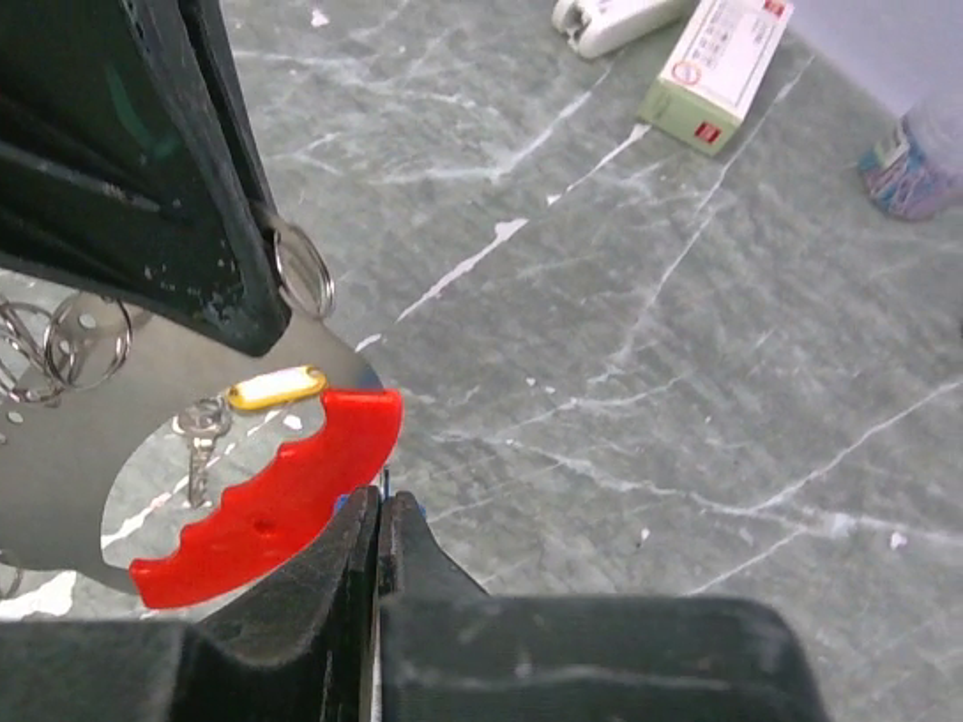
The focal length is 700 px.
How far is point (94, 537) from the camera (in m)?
0.20
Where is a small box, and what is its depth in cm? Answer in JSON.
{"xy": [702, 96], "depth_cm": 40.0}
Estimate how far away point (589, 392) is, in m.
0.36
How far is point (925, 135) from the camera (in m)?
0.40
